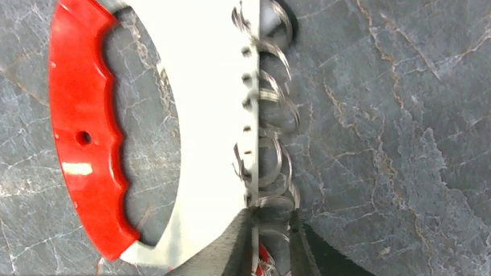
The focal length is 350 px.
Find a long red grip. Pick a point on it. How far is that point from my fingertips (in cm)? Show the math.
Where the fingertips would meet: pixel (271, 215), depth ≈ 15.0 cm
Long red grip: pixel (88, 138), depth ≈ 15.2 cm
Ahead = object depth - fingertip depth = 15.2 - 15.0 = 0.2 cm
Right of the fingertips ≈ -8.0 cm
Down from the fingertips ≈ -3.3 cm
Straight-line distance = √(ahead² + right² + down²) = √(0.2² + (-8.0)² + (-3.3)²) = 8.7 cm
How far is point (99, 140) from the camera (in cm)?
14.8
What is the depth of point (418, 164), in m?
0.152
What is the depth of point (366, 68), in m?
0.141
